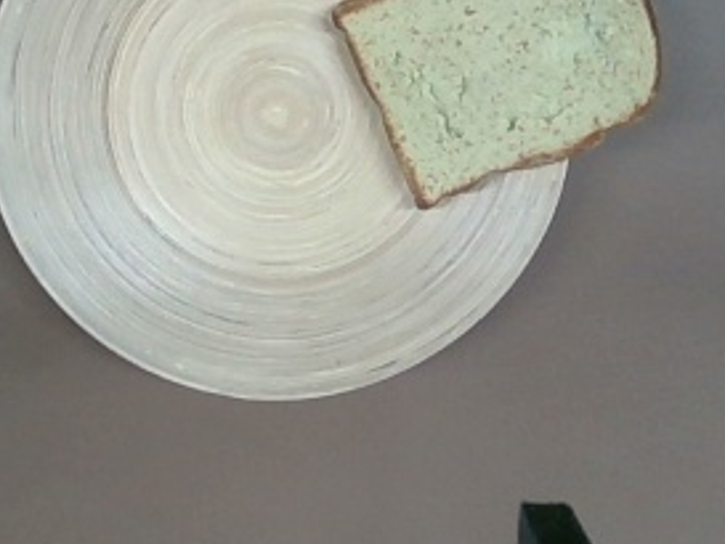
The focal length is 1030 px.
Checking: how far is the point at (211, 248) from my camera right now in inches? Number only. 22.0
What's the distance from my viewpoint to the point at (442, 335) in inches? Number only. 22.1
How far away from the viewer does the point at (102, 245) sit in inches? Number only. 21.3
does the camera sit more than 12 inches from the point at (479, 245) yes
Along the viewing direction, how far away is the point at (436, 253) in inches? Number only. 22.0
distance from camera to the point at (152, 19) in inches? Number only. 20.4
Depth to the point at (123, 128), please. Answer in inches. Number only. 21.0
